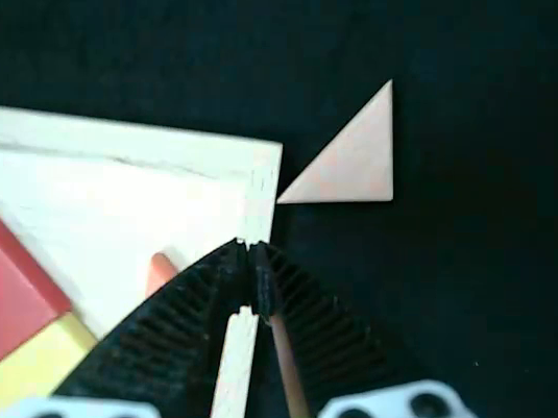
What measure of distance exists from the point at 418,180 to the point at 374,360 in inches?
2.87

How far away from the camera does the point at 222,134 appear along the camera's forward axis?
0.483 ft

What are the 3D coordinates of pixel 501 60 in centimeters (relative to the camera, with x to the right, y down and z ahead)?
(6.7, -4.5, 13.9)

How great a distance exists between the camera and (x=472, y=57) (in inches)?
5.50

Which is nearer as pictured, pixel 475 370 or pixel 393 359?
pixel 393 359

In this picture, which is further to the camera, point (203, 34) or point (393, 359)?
point (203, 34)

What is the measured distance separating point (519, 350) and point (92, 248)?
0.144m

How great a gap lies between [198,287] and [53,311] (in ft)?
0.236

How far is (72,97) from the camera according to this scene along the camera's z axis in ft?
0.485

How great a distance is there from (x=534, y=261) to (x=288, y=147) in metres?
0.087

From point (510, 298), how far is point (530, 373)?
0.089 ft

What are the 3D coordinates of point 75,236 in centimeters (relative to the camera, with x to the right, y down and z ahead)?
(-6.5, 0.9, 15.4)

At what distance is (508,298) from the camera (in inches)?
5.95

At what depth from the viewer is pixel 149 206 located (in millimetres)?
152

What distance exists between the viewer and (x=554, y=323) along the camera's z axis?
0.498 ft

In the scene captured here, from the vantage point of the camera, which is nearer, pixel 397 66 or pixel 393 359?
pixel 393 359

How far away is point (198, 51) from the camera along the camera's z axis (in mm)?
144

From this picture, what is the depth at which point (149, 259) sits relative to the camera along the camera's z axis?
6.07 inches

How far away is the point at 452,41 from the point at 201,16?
0.249 ft

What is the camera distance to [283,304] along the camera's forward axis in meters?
0.105

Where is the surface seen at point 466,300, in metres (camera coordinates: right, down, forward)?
(0.061, 0.030, 0.152)
